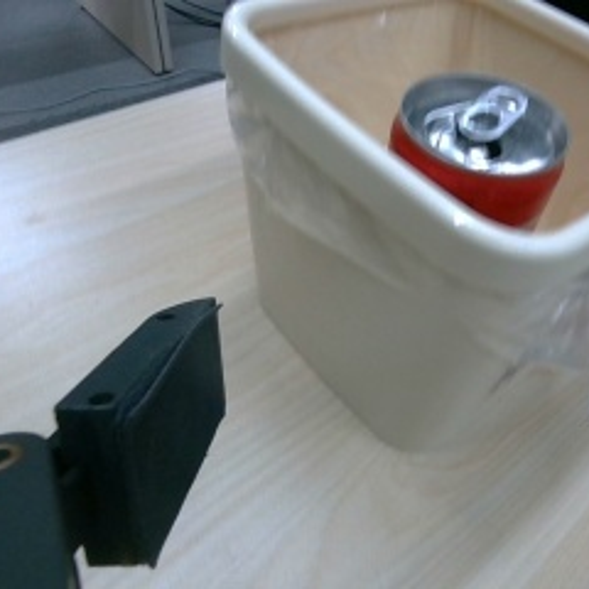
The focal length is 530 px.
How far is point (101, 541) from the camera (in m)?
0.068
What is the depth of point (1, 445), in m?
0.063
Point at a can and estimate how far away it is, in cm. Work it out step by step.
Position in the image: (479, 133)
Edges: (402, 101), (558, 179)
Size in pixels = √((558 − 402)² + (179 − 101)²) = 174 px
Actual size ≈ 5.3 cm
Depth = focal length × actual size / size in pixels = 530 × 5.3 / 174 = 16.1 cm
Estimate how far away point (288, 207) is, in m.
0.191
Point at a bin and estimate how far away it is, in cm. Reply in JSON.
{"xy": [433, 305], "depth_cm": 17.0}
